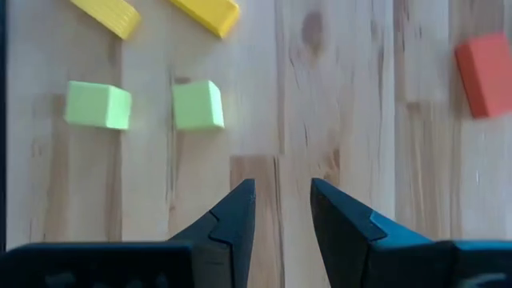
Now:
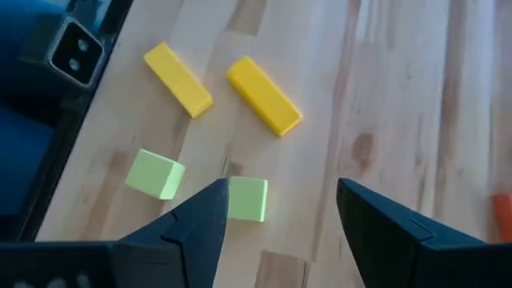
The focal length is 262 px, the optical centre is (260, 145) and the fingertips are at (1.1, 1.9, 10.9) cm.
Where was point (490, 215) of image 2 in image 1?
[453, 69]
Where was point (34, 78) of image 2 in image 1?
out of view
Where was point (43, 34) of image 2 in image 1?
out of view
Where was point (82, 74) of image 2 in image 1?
out of view
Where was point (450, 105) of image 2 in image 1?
out of view
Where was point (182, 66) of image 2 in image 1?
out of view
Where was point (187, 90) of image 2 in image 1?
[108, 9]
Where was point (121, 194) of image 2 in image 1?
[74, 136]
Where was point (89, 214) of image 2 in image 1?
[49, 166]
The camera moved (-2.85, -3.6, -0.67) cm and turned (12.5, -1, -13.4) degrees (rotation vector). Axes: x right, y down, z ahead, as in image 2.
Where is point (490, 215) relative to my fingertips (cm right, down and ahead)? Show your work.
In image 1: (453, 69)
Lens distortion: small
With the camera's turn undone = (453, 69) rotated by (-12.5, 1, 13.4) degrees = (462, 173)
Shift in y = 173 - 215 = -42 px
Pixels from centre = 173 - 145 = 28 px
Depth = (focal length * move down - pixels from centre * move ahead) / shift = (262 * (-3.6) - 28 * (-0.67)) / (-42) = (-943.2 - (-18.76)) / (-42) = -924.44 / (-42) = 22.0 cm
Right of the camera ~ 19.5 cm
Down from the camera ~ 6.0 cm
Offset = (right, down, depth) - fingertips = (19.5, 6.0, 22.0) - (1.1, 1.9, 10.9) = (18.4, 4.1, 11.1) cm
Would closing now pinch that exact spot? no
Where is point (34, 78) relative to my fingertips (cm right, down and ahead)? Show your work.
In image 1: out of view, so can't triangulate
Depth by eye ~ 20.5 cm
Right of the camera ~ -18.0 cm
Down from the camera ~ -5.4 cm
Offset = (right, down, depth) - fingertips = (-18.0, -5.4, 20.5) - (1.1, 1.9, 10.9) = (-19.1, -7.3, 9.6) cm
Would closing now pinch that exact spot? no
